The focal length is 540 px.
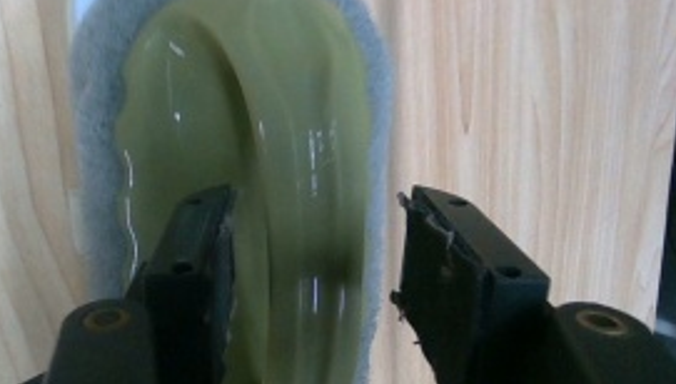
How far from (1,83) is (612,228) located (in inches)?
12.59

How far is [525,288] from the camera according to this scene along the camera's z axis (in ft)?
0.251

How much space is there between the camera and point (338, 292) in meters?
0.097

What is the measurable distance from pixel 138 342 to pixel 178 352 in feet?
0.039

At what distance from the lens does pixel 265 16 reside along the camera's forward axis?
92mm

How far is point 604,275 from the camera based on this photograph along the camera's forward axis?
33.8 cm

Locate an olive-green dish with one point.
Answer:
(250, 160)

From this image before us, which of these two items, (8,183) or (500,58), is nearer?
(8,183)

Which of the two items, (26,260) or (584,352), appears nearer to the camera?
(584,352)

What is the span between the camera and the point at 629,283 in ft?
1.182

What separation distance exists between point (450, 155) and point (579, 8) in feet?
0.343

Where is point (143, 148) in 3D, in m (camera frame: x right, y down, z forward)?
(-0.041, -0.009, 0.110)

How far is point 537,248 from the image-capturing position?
0.290 metres

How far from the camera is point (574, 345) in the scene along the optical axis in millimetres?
68

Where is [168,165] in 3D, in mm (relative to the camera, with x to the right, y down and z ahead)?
(-36, -6, 110)

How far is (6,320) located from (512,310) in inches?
5.17

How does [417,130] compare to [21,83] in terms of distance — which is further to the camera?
[417,130]

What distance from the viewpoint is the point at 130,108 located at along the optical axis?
0.109m
